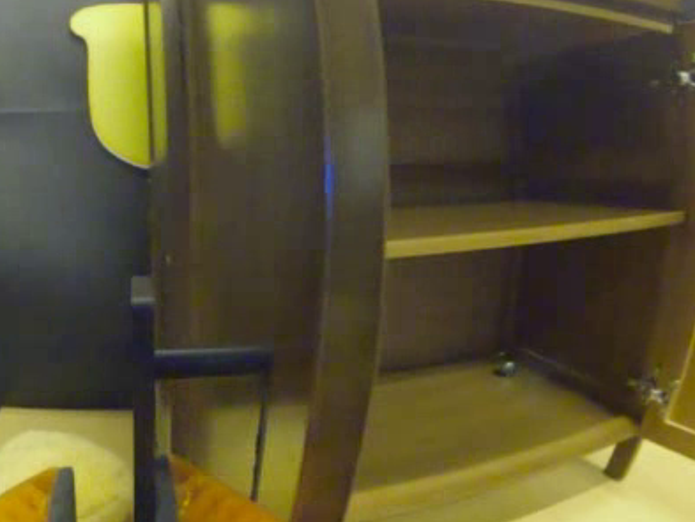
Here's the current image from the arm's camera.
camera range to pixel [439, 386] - 86 cm
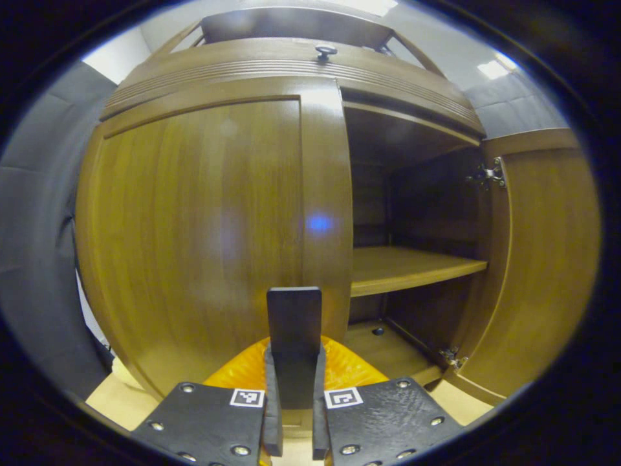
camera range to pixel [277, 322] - 11 cm
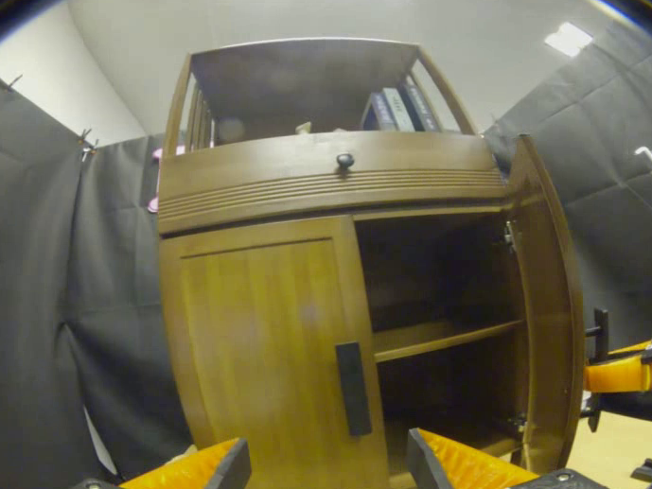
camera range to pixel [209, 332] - 38 cm
